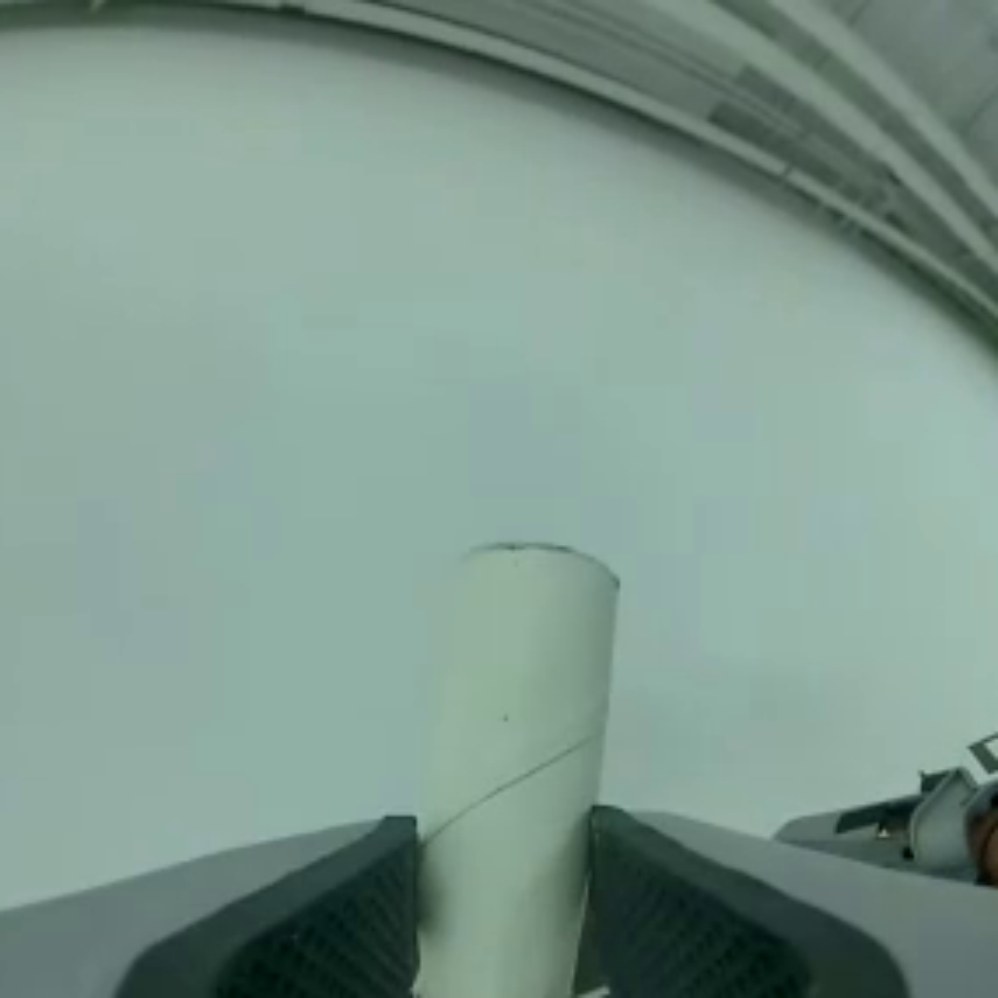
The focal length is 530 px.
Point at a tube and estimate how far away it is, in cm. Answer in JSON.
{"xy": [523, 761], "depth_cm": 11.2}
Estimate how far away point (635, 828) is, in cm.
10.3
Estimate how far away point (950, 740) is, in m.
0.535
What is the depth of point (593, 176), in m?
0.896
